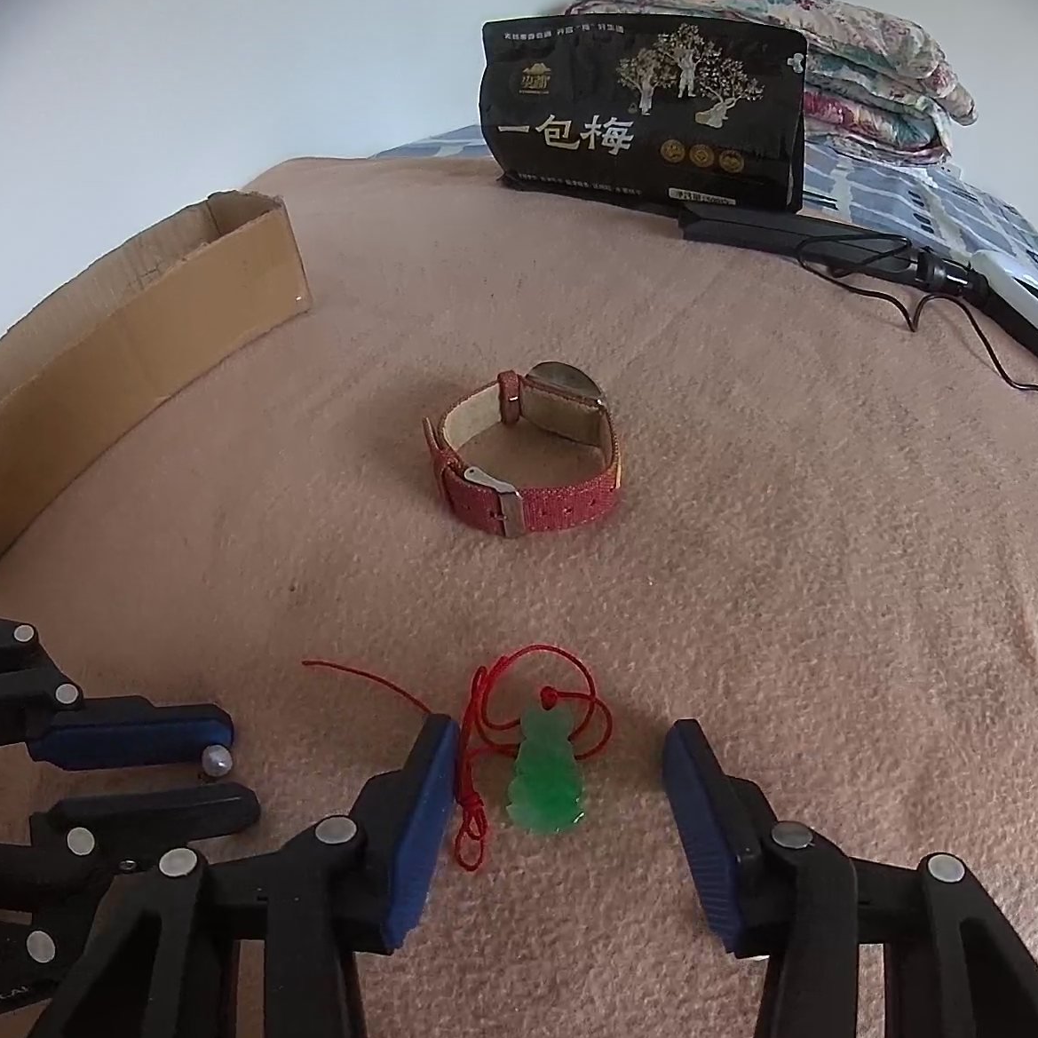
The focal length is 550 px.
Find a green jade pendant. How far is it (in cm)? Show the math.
Position in the image: (542, 796)
Endpoints: (514, 768), (579, 768)
Size in pixels = 579 - 514 = 65 px
Actual size ~ 1.4 cm
Depth = focal length * actual size / size in pixels = 550 * 1.4 / 65 = 11.8 cm
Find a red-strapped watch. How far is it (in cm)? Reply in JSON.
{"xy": [558, 399], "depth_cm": 16.6}
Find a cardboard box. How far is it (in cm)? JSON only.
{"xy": [207, 278], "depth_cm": 18.6}
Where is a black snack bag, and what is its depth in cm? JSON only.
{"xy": [602, 122], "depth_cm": 27.1}
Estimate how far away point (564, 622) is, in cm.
14.1
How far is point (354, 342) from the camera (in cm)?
22.1
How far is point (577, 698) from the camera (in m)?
0.13
